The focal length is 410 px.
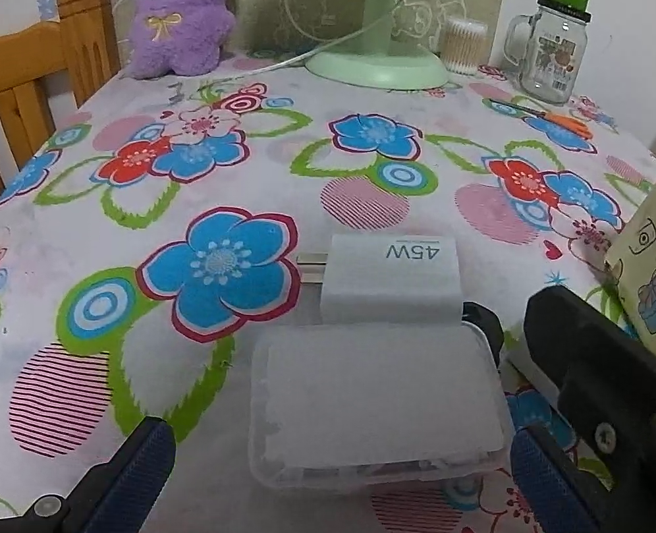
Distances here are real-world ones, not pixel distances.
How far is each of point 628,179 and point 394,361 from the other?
35.2 cm

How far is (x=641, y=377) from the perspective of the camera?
0.047 metres

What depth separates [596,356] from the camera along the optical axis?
58 mm

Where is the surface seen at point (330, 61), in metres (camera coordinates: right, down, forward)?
(0.002, -0.230, 0.413)

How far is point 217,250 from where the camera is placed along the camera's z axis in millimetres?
208

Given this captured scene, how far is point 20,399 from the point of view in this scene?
0.451 ft

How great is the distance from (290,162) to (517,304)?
0.174 m

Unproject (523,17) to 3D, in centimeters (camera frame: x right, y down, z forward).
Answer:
(28.8, -38.7, 47.9)

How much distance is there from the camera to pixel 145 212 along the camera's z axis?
9.08 inches

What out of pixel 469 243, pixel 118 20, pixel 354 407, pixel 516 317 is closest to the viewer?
pixel 354 407

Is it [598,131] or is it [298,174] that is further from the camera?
[598,131]

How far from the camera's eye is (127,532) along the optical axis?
0.230 feet

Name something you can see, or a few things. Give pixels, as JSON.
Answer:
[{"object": "clear lidded plastic box", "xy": [376, 406]}]

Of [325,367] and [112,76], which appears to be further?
[112,76]

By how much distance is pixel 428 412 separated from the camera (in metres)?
0.117

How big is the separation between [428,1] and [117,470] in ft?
2.027

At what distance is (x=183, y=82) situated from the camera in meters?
0.407

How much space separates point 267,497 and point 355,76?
399mm
